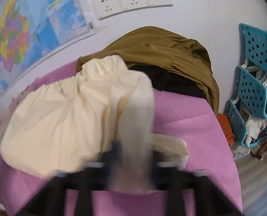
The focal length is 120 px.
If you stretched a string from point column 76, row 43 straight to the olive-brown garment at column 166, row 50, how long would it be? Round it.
Somewhere around 34 cm.
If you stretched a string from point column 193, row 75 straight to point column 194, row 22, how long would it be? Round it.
Somewhere around 31 cm.
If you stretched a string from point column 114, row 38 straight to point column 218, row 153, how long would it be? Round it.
Somewhere around 44 cm.
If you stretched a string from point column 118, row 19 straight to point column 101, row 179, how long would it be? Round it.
Somewhere around 44 cm.
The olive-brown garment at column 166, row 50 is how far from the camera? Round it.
Depth: 23 cm.
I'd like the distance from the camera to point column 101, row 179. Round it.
Maybe 7 cm.
